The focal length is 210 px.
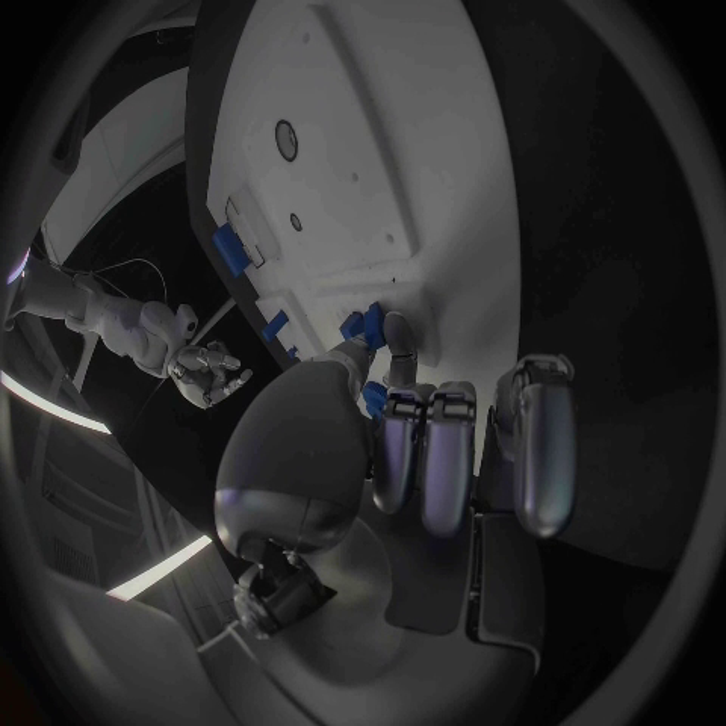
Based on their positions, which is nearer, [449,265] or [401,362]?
[449,265]

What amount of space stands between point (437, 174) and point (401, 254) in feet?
0.129

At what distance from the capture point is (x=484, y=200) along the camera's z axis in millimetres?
69

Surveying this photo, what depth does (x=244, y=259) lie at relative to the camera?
0.257 meters

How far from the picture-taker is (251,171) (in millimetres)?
147

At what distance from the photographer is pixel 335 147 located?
0.278 ft

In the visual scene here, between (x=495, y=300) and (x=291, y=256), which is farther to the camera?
(x=291, y=256)

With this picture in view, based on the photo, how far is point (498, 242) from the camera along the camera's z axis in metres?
0.076

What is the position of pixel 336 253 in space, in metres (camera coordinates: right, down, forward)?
(-0.021, -0.063, 0.138)

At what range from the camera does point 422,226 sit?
3.78 inches

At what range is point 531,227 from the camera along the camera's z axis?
0.203ft

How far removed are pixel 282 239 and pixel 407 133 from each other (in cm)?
16.0

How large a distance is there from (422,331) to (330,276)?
0.092m

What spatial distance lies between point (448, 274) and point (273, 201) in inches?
5.87

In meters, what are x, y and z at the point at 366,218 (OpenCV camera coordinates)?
(0.000, -0.065, 0.104)

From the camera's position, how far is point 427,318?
12.4 centimetres

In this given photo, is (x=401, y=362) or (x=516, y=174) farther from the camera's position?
(x=401, y=362)

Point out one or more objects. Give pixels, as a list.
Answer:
- small blue peg (360, 321)
